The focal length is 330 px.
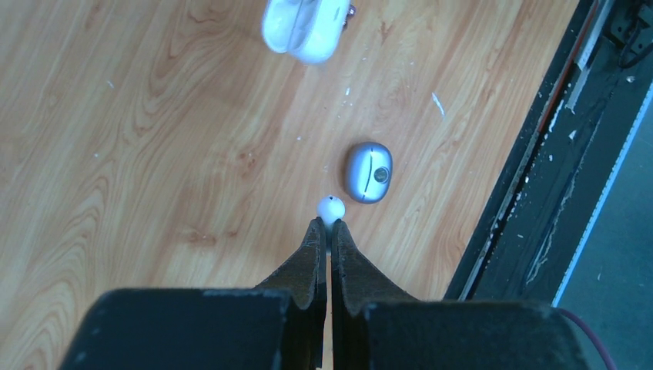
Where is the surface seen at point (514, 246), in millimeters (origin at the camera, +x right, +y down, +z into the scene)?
(229, 73, 417)

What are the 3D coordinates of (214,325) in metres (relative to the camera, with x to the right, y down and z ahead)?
(-0.012, 0.013, 0.032)

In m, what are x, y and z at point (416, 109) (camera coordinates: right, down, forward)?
(0.093, -0.086, 0.366)

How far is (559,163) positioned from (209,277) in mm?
438

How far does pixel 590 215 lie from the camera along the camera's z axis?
43.7cm

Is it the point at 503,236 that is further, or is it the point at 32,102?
the point at 503,236

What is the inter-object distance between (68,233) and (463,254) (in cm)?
41.2

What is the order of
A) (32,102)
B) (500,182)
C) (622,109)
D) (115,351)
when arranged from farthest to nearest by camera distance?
(622,109) > (500,182) > (32,102) > (115,351)

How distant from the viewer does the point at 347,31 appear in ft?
1.111

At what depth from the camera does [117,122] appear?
29.8 cm

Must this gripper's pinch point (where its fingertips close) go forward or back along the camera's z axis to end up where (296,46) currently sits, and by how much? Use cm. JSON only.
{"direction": "forward", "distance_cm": 5.9}

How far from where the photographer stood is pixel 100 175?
299mm

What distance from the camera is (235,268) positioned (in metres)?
0.337

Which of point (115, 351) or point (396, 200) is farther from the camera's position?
point (396, 200)

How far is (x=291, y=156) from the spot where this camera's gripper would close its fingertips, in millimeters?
200

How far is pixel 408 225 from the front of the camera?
379mm

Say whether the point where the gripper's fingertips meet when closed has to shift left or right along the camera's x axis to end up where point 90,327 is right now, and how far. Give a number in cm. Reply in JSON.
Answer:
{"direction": "left", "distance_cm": 2.3}

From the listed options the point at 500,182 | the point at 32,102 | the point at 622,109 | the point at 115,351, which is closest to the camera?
the point at 115,351

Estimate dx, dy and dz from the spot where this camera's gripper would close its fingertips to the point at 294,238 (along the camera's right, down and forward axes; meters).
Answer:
(-0.038, 0.035, 0.199)

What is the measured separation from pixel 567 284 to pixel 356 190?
33.4cm

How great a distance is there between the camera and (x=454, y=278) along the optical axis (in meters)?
0.403

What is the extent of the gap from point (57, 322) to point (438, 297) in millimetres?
393

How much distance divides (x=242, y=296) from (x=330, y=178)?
1.041 ft

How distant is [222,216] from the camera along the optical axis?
1.079ft

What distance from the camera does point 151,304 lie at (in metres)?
0.034

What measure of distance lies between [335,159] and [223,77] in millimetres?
135
